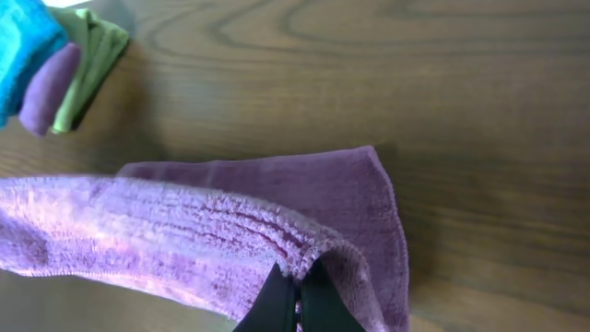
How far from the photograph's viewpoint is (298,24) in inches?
11.00

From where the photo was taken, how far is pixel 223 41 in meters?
0.32

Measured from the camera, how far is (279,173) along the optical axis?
23.0 cm

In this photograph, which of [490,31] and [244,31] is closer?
[490,31]

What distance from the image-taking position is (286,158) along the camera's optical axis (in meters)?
0.23

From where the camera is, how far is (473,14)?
209 millimetres

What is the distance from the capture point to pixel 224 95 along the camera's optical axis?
291 millimetres

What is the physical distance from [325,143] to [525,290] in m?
0.14

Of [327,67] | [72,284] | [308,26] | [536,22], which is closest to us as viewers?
[536,22]

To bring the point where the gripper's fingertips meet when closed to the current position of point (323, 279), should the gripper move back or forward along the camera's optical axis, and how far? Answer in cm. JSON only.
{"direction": "back", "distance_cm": 2.3}

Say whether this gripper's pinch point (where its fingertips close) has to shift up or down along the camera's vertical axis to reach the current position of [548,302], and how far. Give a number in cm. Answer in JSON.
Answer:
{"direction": "down", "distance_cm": 3.3}

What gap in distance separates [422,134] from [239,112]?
0.16 meters

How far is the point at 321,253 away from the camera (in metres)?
0.09

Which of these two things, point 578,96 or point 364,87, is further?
point 364,87

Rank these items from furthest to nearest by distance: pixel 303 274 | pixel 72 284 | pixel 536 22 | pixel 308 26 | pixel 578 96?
pixel 72 284 > pixel 308 26 > pixel 536 22 > pixel 578 96 > pixel 303 274

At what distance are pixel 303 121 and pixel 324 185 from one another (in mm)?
60

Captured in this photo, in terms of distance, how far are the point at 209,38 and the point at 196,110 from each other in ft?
0.30

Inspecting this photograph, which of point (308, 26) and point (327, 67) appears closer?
point (327, 67)

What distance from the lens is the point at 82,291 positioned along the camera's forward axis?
0.945 ft

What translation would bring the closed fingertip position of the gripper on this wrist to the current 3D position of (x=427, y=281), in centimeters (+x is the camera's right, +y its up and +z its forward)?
(7.7, -3.2, 7.4)

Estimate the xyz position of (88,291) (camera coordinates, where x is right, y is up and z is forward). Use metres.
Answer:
(-0.196, -0.122, 0.284)

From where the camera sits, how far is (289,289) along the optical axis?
0.07 meters

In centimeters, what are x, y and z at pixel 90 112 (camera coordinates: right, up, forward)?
(-26.6, 6.8, 39.1)

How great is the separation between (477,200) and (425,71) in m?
0.10

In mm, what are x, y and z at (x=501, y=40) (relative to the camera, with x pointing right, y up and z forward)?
(138, 82, 194)

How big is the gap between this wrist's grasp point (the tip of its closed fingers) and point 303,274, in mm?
21

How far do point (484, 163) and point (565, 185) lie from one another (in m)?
0.04
